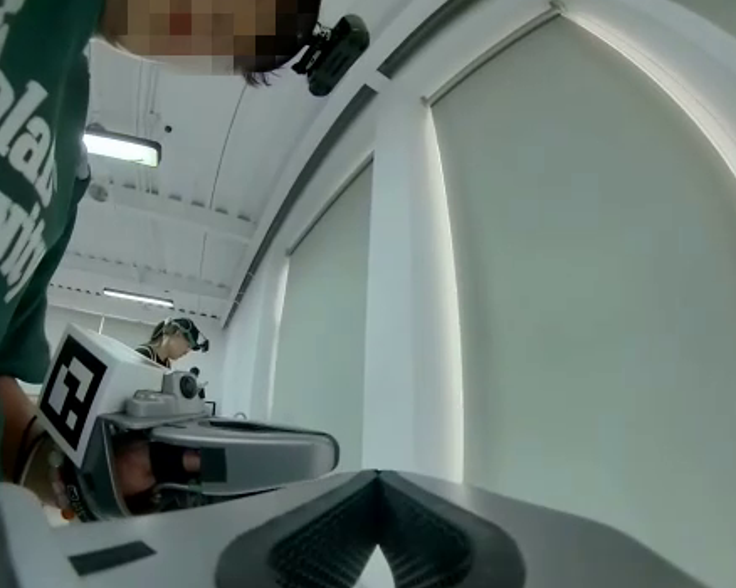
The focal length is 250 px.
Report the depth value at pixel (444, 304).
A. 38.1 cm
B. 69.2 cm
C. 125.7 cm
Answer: B.
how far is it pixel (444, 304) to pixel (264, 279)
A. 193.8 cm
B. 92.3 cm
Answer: A.
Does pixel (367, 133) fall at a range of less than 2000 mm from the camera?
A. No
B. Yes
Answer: B.
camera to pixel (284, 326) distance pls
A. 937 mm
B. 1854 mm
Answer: B.
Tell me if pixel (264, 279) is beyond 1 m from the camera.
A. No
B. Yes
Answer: B.
